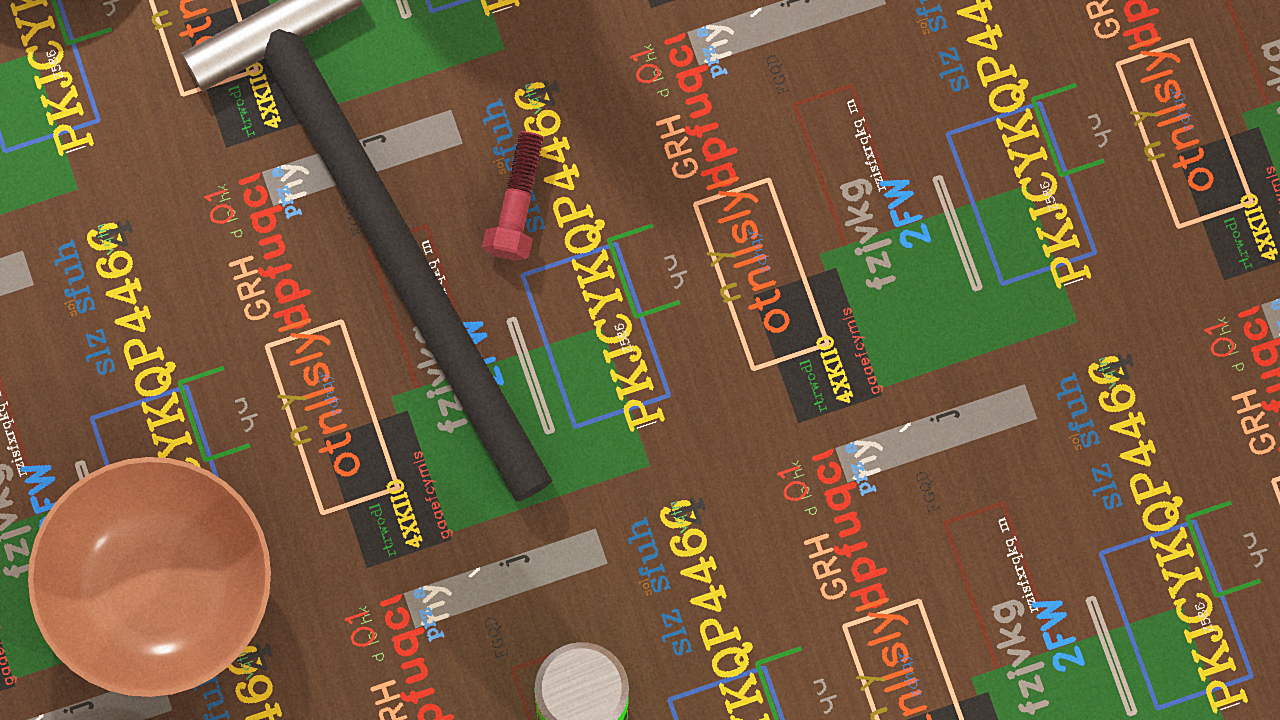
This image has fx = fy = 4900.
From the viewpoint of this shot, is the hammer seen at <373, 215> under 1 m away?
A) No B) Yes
A)
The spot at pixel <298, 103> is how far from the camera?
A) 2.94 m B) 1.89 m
A)
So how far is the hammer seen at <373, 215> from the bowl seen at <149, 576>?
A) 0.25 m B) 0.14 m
A)
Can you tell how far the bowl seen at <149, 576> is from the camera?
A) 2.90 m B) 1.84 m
A)
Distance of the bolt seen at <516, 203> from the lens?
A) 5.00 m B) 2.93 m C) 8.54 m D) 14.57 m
B)
